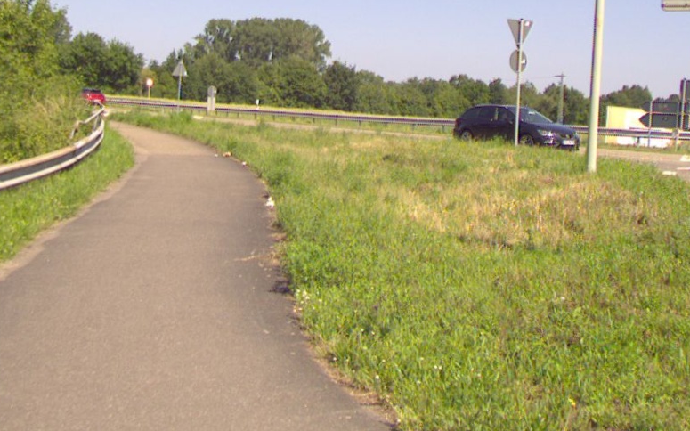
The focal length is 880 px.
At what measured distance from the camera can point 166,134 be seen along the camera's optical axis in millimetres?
30768

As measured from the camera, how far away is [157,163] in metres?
19.0

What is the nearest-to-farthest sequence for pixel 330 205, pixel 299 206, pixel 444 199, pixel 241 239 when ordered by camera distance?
1. pixel 241 239
2. pixel 299 206
3. pixel 330 205
4. pixel 444 199

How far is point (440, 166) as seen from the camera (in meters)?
18.5

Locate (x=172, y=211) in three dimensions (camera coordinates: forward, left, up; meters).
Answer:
(10.92, 2.15, 0.04)

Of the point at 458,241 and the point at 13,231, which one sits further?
the point at 458,241

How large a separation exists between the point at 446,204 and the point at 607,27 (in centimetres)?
394

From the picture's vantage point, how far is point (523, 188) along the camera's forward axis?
13.8m

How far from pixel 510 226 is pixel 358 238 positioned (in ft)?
8.62

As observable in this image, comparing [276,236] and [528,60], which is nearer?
[276,236]

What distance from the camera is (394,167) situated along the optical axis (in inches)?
765

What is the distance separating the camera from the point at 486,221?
471 inches

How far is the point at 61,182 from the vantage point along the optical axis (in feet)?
39.0

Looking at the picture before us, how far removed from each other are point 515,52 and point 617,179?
10762 mm

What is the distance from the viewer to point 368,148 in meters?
23.0

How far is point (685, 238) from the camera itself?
8.20 metres

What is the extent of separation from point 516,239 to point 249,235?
2.80 meters

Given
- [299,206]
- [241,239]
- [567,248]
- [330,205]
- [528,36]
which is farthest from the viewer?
[528,36]

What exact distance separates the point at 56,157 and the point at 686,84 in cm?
2118

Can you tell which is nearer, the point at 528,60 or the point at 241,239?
the point at 241,239

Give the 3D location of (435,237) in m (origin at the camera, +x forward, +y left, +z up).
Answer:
(9.84, -0.97, -0.21)

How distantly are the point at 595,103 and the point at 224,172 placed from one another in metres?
7.09

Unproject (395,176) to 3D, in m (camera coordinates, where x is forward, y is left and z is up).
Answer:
(16.76, -0.93, 0.71)
